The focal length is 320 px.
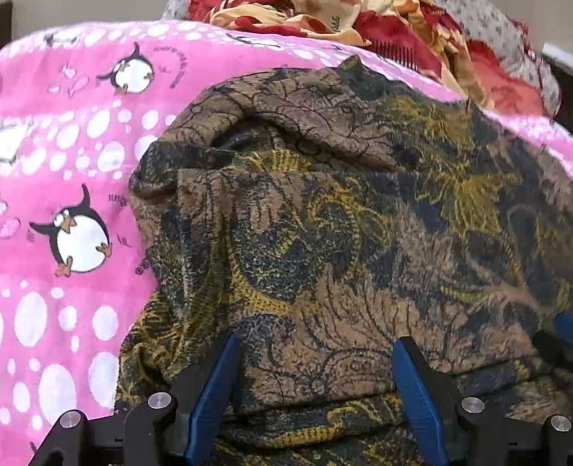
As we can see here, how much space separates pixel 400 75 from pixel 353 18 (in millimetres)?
341

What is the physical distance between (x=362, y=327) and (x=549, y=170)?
0.29 metres

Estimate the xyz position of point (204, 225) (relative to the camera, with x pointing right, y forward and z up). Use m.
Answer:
(-0.035, 0.134, 0.004)

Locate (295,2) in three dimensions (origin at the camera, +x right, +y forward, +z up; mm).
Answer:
(5, 486, 431)

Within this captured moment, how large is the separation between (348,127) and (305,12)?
18.17 inches

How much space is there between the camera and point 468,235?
170 mm

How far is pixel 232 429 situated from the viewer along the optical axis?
0.09 metres

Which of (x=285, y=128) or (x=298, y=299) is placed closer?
(x=298, y=299)

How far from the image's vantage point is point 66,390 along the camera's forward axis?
0.09 meters

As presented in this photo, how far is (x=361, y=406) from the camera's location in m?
0.10

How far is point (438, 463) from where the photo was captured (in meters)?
0.06

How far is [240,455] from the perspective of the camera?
0.09m

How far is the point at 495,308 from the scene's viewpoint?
0.455 feet

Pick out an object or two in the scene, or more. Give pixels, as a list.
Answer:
- pink penguin blanket (33, 238)

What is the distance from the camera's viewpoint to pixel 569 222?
0.687 feet

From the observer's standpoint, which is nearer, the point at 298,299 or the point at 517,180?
the point at 298,299

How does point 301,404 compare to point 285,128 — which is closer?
point 301,404

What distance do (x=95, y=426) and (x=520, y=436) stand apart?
0.11m
